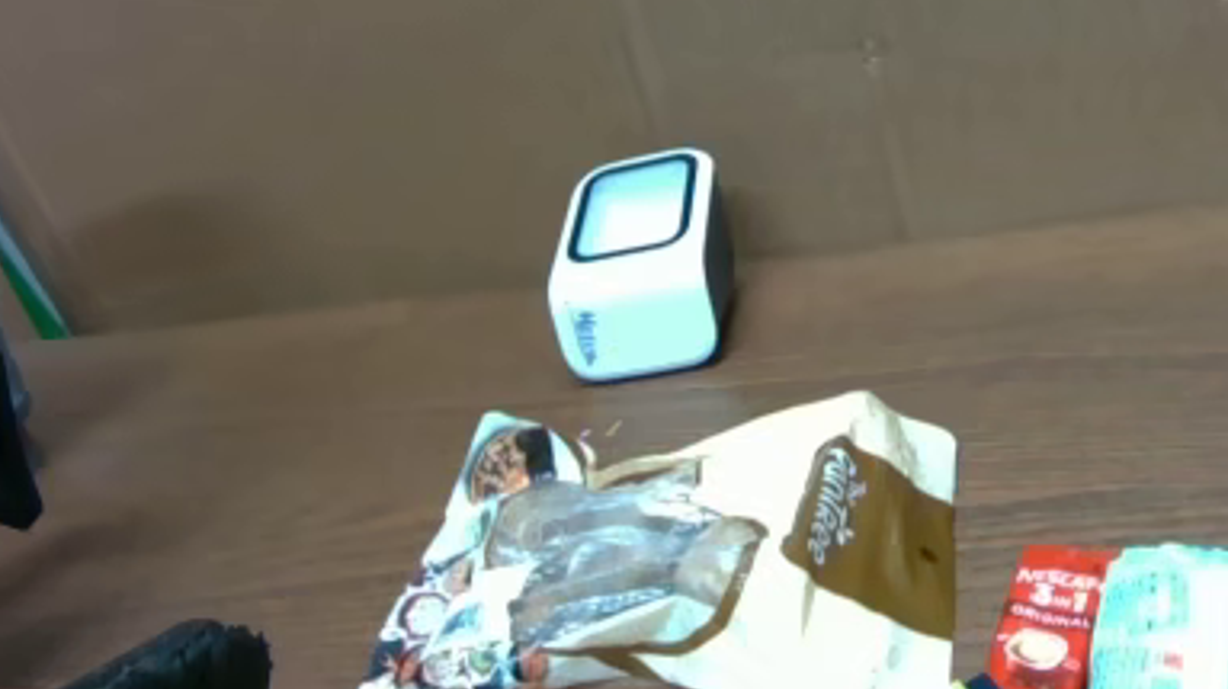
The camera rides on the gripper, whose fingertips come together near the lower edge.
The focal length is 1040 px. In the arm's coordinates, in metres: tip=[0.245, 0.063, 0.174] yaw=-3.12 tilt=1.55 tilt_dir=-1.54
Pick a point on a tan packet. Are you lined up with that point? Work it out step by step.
Tan packet: at (726, 568)
Where the gripper would land if lowered vertically: below the image
Error right in the image ≈ -0.055 m
Error up in the image ≈ 0.205 m
Image right, in the arm's axes = (cos(yaw), sin(yaw)) = (cos(-3.12), sin(-3.12)) = (-1.000, -0.022)
Image up, in the arm's axes = (-sin(yaw), cos(yaw)) = (0.022, -1.000)
Move = error right × image right + error up × image up = -0.055 × (-1.000, -0.022) + 0.205 × (0.022, -1.000) = (0.060, -0.204) m
New position = tip + move = (0.245, 0.063) + (0.060, -0.204) = (0.305, -0.141) m
Length of the move = √(0.060² + (-0.204)²) = 0.213 m
Lined up (within 0.02 m)? 0.213 ≥ 0.02, so no
